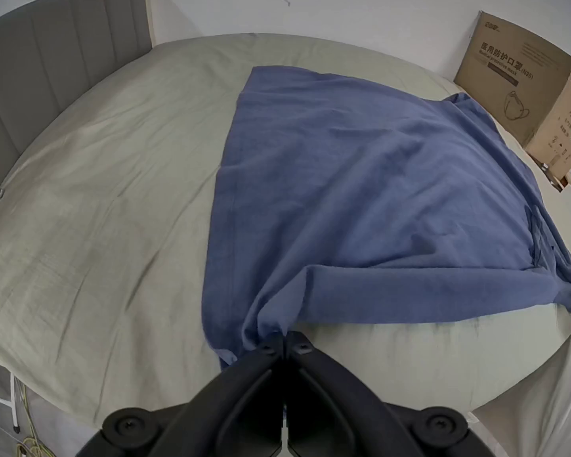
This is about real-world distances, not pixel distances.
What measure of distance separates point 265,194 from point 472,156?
357 millimetres

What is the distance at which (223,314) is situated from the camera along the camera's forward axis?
0.129m

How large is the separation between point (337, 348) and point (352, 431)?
9.1 centimetres

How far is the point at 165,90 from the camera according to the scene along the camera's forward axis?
318mm

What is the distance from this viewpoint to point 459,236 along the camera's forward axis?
0.178 meters

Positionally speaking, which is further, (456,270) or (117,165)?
(117,165)

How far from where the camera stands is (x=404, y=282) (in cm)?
13.9

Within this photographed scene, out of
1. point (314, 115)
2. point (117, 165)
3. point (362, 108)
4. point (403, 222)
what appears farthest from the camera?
point (362, 108)

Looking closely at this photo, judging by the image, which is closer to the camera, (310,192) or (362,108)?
(310,192)

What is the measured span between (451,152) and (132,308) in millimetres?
415

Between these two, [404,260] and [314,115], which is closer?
[404,260]

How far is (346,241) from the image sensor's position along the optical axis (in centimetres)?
16.7

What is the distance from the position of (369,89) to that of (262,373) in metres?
0.452

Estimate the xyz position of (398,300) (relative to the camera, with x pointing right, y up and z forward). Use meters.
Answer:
(0.076, -0.048, 0.136)

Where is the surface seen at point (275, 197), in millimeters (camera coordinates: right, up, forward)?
(-8, 25, 184)

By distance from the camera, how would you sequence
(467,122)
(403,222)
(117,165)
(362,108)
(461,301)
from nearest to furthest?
(461,301) → (403,222) → (117,165) → (362,108) → (467,122)

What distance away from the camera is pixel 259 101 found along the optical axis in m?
0.289

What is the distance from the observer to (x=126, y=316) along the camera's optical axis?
0.120 m

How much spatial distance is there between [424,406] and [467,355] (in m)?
0.058

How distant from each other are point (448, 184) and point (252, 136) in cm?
23.2

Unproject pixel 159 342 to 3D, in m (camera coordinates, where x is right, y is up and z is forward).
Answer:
(-0.079, -0.071, 0.115)

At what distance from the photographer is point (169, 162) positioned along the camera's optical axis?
0.670 feet

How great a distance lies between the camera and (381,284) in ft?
0.451
